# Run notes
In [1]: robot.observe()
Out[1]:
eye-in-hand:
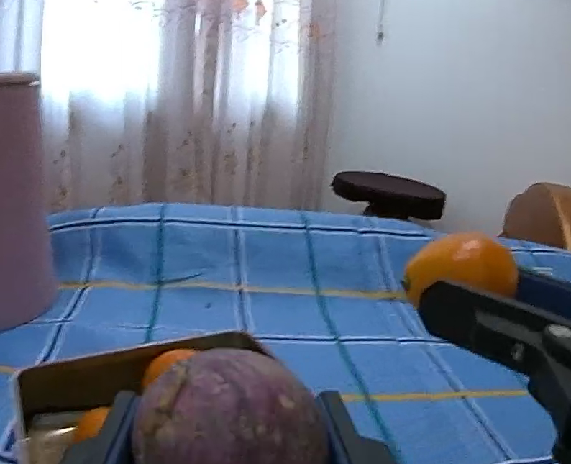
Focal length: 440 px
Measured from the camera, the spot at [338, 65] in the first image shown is 2.6 metres away.
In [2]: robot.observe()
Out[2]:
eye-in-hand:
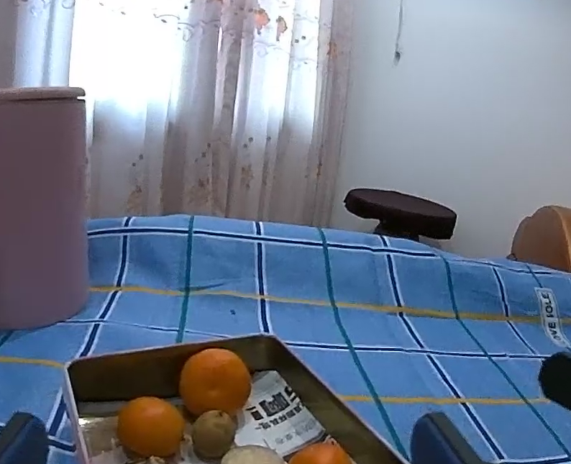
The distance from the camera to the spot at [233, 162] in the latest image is 1.7 metres.
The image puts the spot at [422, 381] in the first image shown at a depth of 0.3 metres.
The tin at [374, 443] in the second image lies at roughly 0.2 metres from the camera.
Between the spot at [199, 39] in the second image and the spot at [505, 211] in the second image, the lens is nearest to the spot at [199, 39] in the second image.
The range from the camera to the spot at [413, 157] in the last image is 2.6 metres.
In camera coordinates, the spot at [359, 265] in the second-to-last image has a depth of 0.5 metres.
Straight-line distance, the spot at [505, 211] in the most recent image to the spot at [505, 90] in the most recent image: 0.7 metres.
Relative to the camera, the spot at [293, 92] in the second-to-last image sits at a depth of 2.2 metres.
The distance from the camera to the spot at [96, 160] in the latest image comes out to 1.2 metres.
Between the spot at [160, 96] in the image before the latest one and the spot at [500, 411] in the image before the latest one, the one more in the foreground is the spot at [500, 411] in the image before the latest one.
